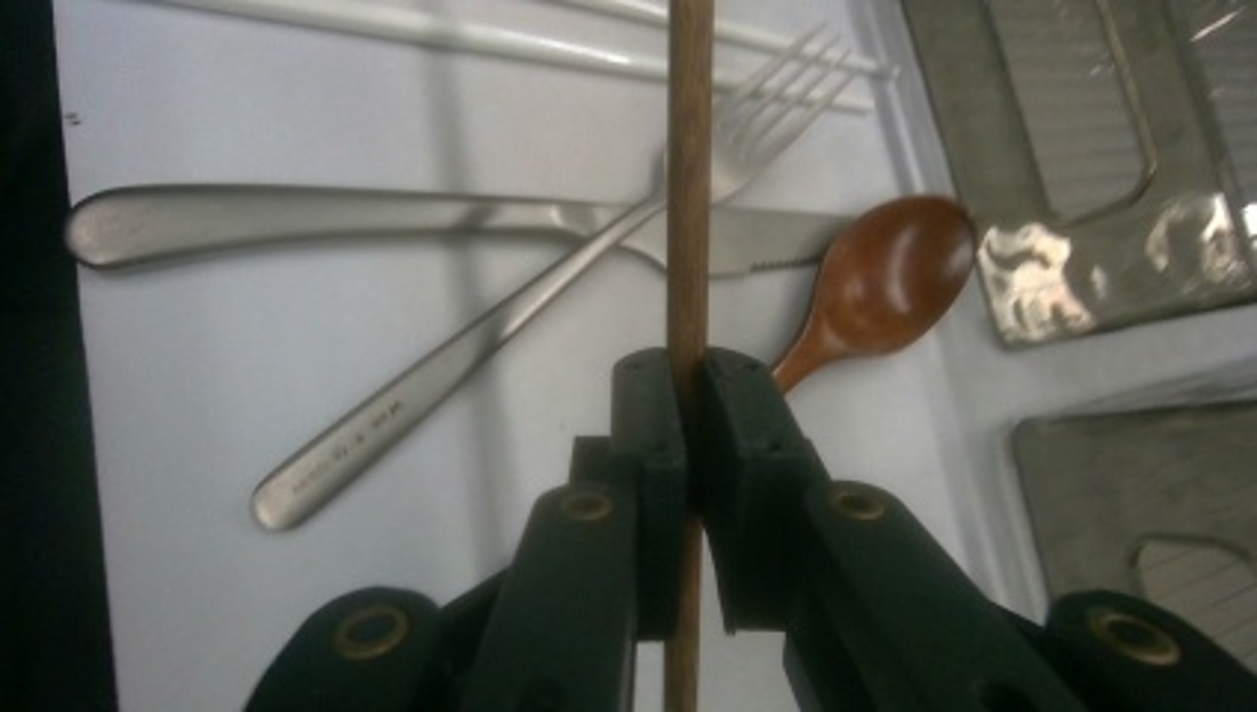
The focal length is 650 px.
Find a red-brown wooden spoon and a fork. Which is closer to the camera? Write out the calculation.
Red-brown wooden spoon: pixel (896, 265), depth ≈ 18.9 cm
Fork: pixel (778, 99), depth ≈ 20.9 cm
Depths: 18.9 < 20.9
Answer: red-brown wooden spoon
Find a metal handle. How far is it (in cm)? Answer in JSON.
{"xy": [339, 455], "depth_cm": 14.5}
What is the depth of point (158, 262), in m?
0.141
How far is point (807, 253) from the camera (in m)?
0.200
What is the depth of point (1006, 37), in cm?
20.0
